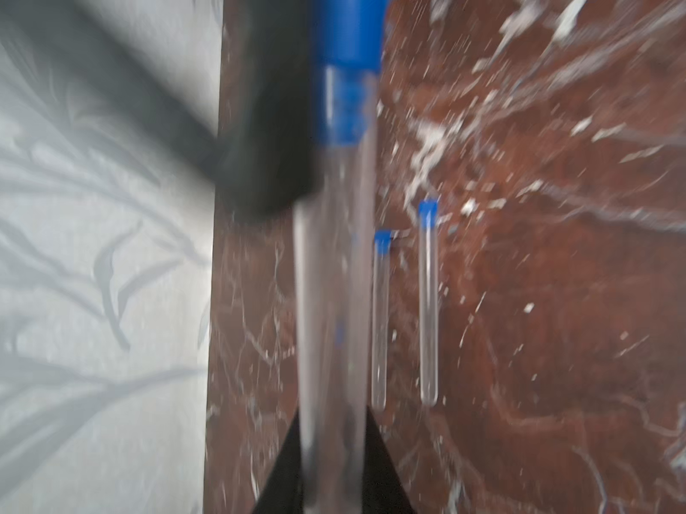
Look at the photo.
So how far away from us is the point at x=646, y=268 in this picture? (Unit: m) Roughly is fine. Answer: 0.17 m
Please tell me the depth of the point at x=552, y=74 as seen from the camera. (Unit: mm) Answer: 206 mm
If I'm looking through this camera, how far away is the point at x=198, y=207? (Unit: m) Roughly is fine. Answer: 0.59 m
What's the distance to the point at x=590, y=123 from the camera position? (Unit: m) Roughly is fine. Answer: 0.19 m
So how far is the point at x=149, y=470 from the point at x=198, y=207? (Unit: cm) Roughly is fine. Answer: 47 cm
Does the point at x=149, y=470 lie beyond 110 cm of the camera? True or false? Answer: false
